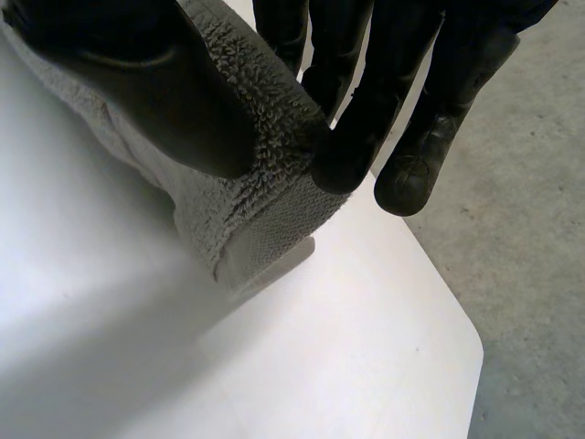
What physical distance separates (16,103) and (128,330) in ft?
0.645

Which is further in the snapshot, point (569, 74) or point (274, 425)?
point (569, 74)

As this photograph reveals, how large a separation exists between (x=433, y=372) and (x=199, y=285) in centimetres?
37.2

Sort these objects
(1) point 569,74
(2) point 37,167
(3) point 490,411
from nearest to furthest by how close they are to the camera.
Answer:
(2) point 37,167, (1) point 569,74, (3) point 490,411

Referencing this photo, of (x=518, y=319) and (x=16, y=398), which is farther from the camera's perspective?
(x=518, y=319)

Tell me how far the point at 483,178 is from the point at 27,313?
2.179 ft

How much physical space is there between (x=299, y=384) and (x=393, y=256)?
0.328 metres

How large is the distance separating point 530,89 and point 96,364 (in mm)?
681

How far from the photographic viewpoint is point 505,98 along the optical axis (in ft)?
1.936

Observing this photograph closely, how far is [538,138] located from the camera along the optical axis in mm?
577

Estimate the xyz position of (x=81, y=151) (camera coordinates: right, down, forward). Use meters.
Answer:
(-0.171, -0.054, 0.294)

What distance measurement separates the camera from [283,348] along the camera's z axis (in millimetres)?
333

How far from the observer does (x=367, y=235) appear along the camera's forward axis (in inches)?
22.61

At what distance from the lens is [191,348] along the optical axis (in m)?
0.277

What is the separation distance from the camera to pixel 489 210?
2.096ft

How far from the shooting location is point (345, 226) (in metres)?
0.539

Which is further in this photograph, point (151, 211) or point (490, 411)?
point (490, 411)

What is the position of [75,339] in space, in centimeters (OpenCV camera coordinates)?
(-13.8, 8.0, 23.1)

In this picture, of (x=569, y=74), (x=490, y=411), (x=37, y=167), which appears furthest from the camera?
(x=490, y=411)

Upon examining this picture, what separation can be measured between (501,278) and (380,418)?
412 mm

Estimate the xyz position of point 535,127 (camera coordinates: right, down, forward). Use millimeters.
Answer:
(397, -143, 576)

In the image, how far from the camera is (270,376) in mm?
309

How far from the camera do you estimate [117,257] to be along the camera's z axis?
0.275m
